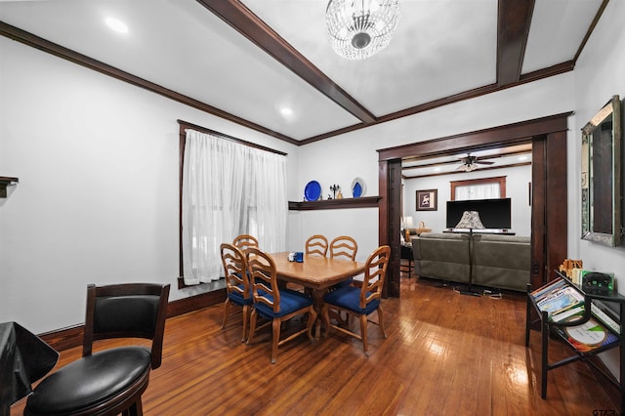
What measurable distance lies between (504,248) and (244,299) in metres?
3.77

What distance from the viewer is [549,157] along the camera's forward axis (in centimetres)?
239

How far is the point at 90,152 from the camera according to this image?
7.55ft

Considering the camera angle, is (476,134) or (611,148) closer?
(611,148)

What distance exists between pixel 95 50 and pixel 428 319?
14.2 feet

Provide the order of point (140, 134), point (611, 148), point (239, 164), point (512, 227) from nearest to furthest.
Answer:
1. point (611, 148)
2. point (140, 134)
3. point (239, 164)
4. point (512, 227)

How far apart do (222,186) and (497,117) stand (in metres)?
3.49

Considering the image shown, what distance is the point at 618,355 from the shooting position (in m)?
1.59

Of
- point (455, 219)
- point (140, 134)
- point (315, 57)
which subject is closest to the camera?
point (315, 57)

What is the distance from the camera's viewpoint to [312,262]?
2682 mm

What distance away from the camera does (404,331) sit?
8.04 ft

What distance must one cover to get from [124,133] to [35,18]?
978mm

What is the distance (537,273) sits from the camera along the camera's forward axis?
98.6 inches

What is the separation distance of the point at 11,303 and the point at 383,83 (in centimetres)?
398

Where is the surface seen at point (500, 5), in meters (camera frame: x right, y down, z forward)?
(1.27, -1.37, 1.60)

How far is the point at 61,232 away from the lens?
7.02 feet

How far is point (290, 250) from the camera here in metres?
4.54

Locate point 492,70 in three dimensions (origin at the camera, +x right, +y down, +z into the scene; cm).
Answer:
(184, -140, 240)

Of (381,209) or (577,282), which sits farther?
(381,209)

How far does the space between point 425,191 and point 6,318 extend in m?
8.67

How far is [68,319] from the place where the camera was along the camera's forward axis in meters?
2.17

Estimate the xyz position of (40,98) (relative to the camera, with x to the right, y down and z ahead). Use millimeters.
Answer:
(-2374, -959, 2059)

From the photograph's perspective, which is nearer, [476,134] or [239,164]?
[476,134]
